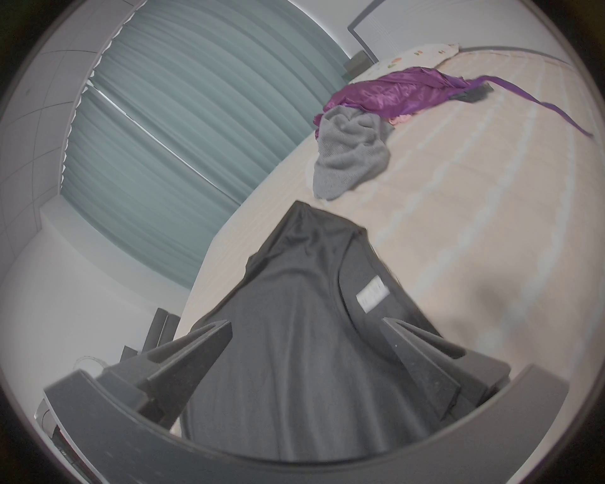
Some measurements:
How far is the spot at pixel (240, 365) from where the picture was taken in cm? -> 21
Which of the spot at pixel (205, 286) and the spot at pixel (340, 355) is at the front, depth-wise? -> spot at pixel (340, 355)
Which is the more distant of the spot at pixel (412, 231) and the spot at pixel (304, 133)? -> spot at pixel (304, 133)
